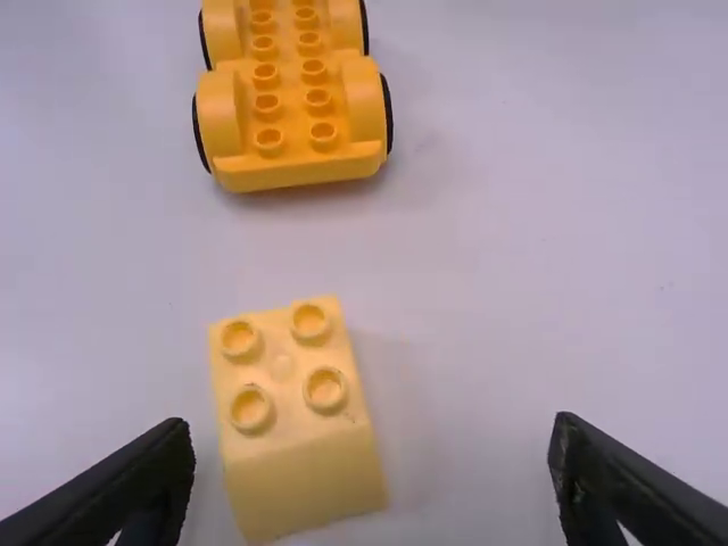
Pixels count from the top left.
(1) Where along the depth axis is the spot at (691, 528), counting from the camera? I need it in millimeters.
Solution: 54
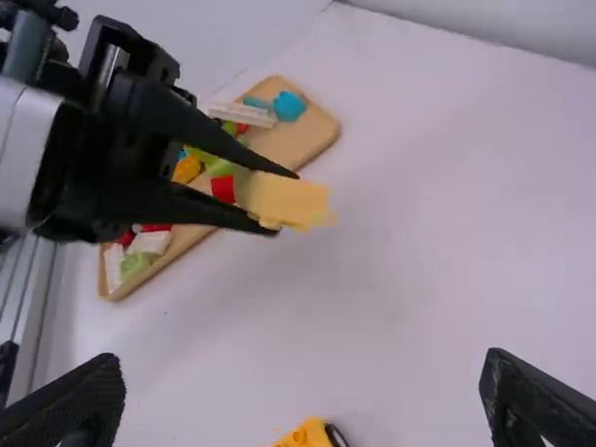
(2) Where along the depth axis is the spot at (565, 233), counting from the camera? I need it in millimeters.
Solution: 275
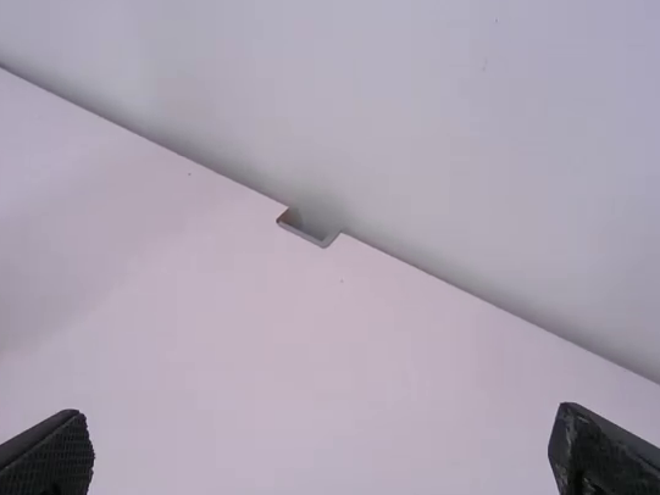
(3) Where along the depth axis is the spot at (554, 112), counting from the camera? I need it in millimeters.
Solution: 350
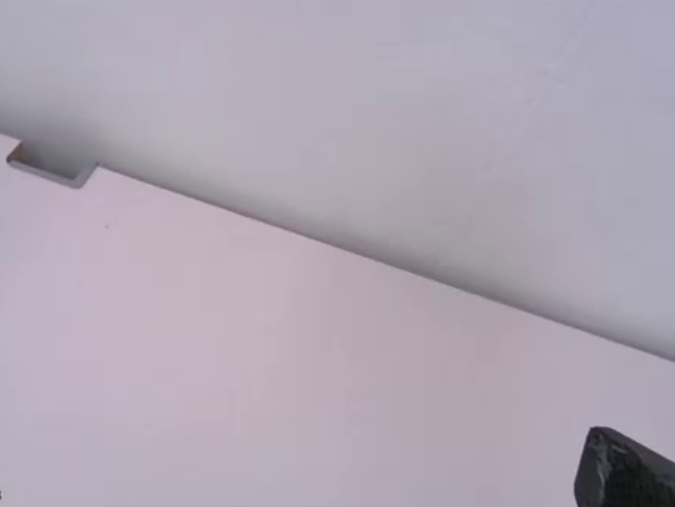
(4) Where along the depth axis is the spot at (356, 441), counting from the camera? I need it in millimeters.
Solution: 396
